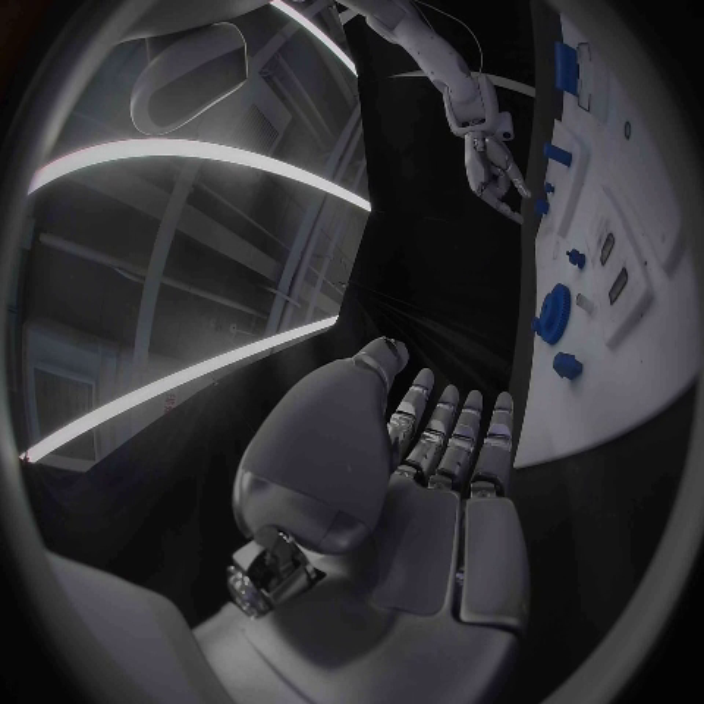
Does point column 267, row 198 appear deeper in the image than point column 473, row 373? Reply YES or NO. YES
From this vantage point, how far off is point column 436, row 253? 4.3 feet
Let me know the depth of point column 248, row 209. 5.9 feet
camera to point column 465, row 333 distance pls 3.8 feet
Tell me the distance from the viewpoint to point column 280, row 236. 7.2 feet
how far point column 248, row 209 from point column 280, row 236 1.6 feet
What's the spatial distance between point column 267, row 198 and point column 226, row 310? 3.6 feet
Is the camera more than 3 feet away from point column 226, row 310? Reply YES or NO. YES
